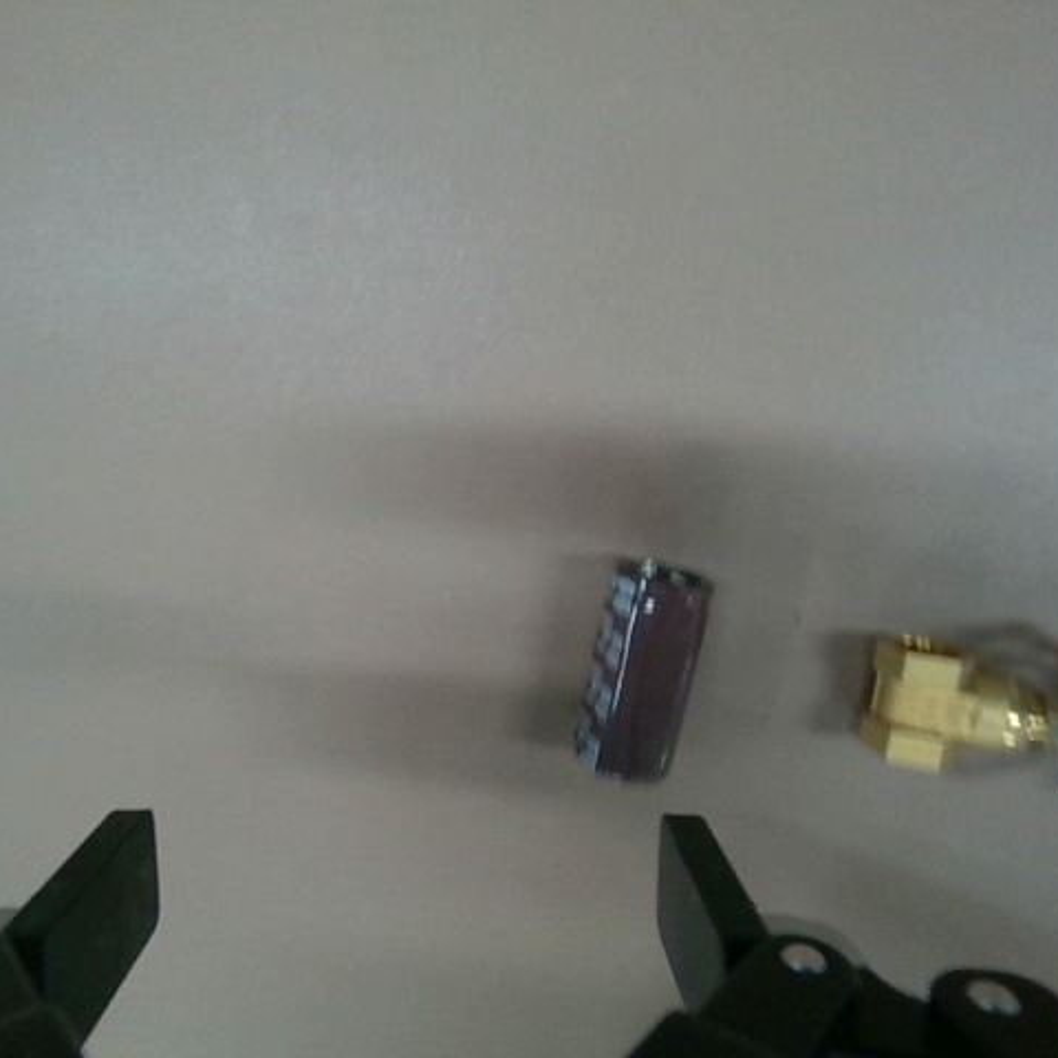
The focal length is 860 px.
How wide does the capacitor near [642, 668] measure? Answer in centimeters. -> approx. 2.9 cm
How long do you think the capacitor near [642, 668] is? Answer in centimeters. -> approx. 6.5 cm
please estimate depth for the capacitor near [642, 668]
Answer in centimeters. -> approx. 24.7 cm
